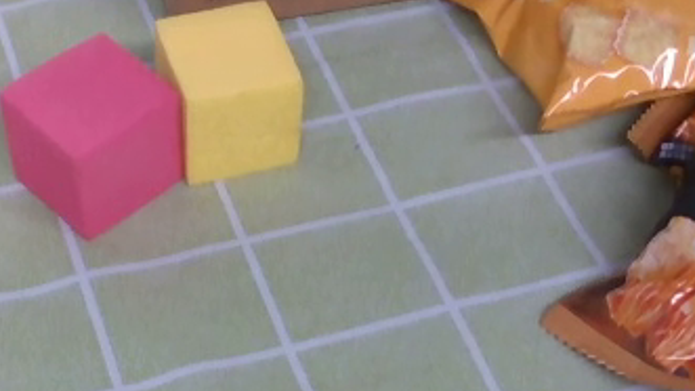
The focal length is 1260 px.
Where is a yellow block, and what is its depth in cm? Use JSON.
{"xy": [227, 55], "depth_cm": 37.5}
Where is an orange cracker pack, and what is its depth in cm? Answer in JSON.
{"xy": [605, 32], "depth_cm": 40.1}
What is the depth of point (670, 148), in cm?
39.4
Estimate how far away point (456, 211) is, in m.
0.391
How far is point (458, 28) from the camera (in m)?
0.443
